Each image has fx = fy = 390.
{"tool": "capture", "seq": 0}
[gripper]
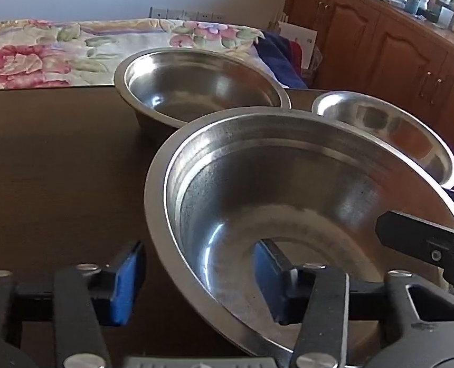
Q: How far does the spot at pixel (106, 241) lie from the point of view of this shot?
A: 198 millimeters
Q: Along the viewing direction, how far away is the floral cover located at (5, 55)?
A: 841 millimeters
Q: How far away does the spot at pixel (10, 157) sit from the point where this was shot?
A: 225 millimeters
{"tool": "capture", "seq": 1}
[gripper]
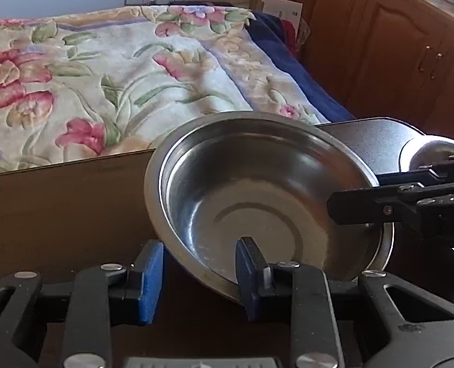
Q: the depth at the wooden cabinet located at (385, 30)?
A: 1261 millimeters
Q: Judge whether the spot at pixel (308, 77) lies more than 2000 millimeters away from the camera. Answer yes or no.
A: no
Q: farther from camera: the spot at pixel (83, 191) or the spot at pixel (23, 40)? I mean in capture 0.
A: the spot at pixel (23, 40)
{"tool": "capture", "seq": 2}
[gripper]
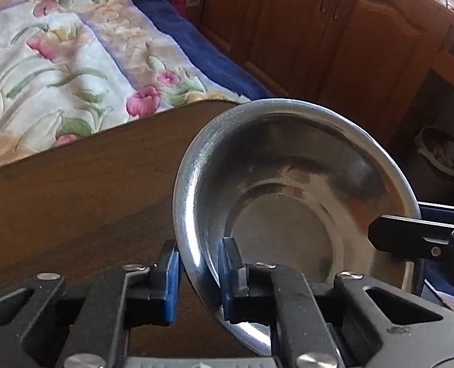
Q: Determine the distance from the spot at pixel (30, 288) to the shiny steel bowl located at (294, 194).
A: 146 millimeters
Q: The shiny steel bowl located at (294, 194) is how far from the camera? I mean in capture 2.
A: 205 millimeters
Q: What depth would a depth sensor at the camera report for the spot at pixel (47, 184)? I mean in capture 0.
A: 217 millimeters
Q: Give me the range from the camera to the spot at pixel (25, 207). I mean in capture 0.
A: 199 millimeters
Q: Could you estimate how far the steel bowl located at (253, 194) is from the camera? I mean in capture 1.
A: 210 millimeters
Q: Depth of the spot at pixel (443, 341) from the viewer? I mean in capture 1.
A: 65 millimeters
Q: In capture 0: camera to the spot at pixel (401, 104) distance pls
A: 1319 millimeters
